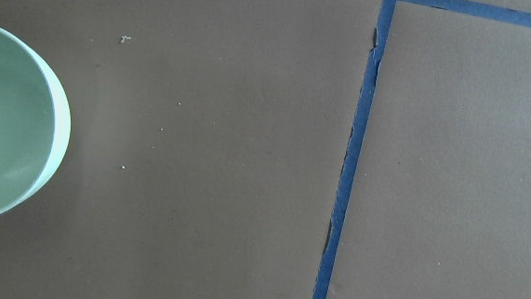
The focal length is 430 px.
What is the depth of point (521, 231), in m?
0.321
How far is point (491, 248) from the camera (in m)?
0.322
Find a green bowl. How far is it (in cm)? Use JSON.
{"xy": [21, 112], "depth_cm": 33.6}
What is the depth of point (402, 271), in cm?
32.7
